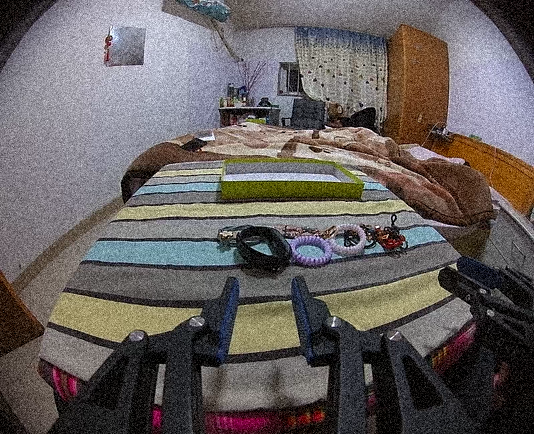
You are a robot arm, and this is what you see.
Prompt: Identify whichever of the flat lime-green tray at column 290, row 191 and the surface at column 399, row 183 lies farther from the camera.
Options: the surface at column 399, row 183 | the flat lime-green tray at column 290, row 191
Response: the surface at column 399, row 183

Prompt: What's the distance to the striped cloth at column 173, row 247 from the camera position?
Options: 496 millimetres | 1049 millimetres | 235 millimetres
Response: 235 millimetres

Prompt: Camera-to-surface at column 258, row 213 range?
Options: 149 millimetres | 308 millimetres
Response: 308 millimetres

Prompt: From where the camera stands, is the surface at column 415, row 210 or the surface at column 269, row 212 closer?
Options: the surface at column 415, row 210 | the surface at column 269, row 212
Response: the surface at column 269, row 212

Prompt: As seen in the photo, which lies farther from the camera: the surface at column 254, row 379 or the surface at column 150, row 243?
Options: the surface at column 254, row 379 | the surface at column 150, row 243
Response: the surface at column 150, row 243

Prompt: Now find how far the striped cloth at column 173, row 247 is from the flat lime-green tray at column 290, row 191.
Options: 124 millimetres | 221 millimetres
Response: 221 millimetres

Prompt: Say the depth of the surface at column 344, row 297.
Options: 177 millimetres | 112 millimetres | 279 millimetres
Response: 177 millimetres

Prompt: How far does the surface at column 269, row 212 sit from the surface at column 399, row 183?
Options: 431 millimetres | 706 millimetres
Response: 706 millimetres

